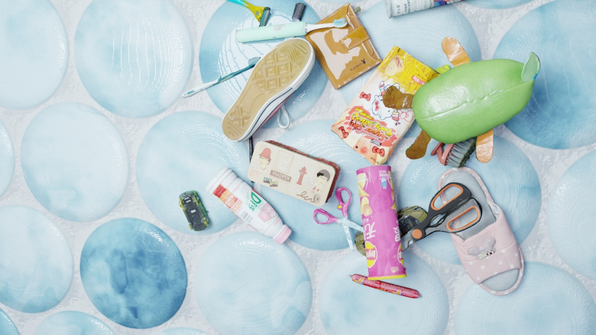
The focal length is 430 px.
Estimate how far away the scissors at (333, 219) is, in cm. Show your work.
Opposite edges: (312, 214), (354, 248)
Real span parallel to the image plane ≈ 11.0 cm
Apparent span = sqrt((354 - 312)^2 + (248 - 214)^2) = 54 px
Distance from the camera = focal length * real span / apparent span = 430 * 11.0 / 54 = 87.6 cm
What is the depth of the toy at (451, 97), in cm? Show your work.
Opposite edges: (407, 157), (536, 55)
Real span parallel to the image plane ≈ 28.1 cm
Apparent span = sqrt((536 - 407)^2 + (157 - 55)^2) = 164 px
Distance from the camera = focal length * real span / apparent span = 430 * 28.1 / 164 = 73.7 cm
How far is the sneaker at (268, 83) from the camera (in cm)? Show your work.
Opposite edges: (308, 41), (224, 134)
Real span parallel to the image plane ≈ 24.4 cm
Apparent span = sqrt((308 - 224)^2 + (134 - 41)^2) = 125 px
Distance from the camera = focal length * real span / apparent span = 430 * 24.4 / 125 = 83.9 cm
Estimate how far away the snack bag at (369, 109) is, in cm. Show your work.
Opposite edges: (422, 62), (354, 150)
Real span parallel to the image plane ≈ 21.1 cm
Apparent span = sqrt((422 - 354)^2 + (150 - 62)^2) = 111 px
Distance from the camera = focal length * real span / apparent span = 430 * 21.1 / 111 = 81.7 cm
